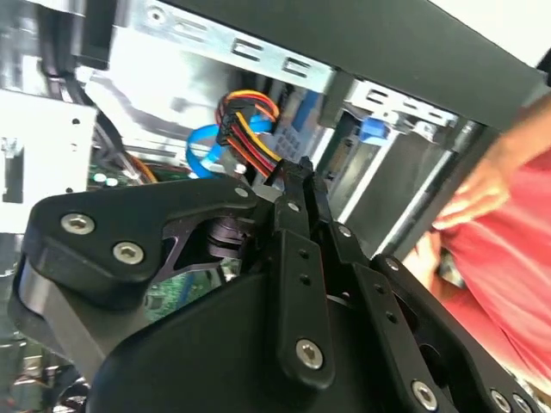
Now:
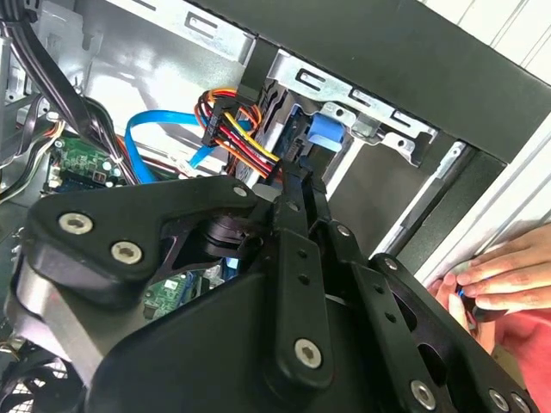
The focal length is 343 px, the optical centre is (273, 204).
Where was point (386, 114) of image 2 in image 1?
[425, 112]
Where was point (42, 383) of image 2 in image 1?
[81, 398]
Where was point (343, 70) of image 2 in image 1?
[404, 87]
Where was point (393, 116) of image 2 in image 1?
[430, 112]
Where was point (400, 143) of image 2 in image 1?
[426, 128]
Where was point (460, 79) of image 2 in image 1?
[482, 77]
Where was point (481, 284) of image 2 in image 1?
hidden
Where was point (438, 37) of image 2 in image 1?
[473, 49]
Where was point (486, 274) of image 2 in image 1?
hidden
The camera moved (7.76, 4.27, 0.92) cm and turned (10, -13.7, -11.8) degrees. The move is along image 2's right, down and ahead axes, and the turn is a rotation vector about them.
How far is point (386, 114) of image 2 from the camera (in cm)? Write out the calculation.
Same point in image 1: (425, 112)
Lens distortion: small
Corrected for the turn = (425, 112) rotated by (-10, 13.7, 11.8) degrees = (543, 210)
Parallax in x = 543 - 386 = 157 px
Pixels from centre = 543 - 273 = 270 px
Depth = (focal length × move right - pixels from centre × move ahead) / parallax = (343 × 7.76 - 270 × 0.92) / 157 = (2661.68 - 248.4) / 157 = 2413.28 / 157 = 15.4 cm
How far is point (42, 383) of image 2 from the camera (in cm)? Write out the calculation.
Same point in image 1: (81, 398)
Lens distortion: small
Corrected for the turn = (81, 398) rotated by (-10, 13.7, 11.8) degrees = (124, 420)
Parallax in x = 124 - 42 = 82 px
Pixels from centre = 124 - 273 = -149 px
Depth = (focal length × move right - pixels from centre × move ahead) / parallax = (343 × 7.76 - (-149) × 0.92) / 82 = (2661.68 - (-137.08)) / 82 = 2798.76 / 82 = 34.1 cm
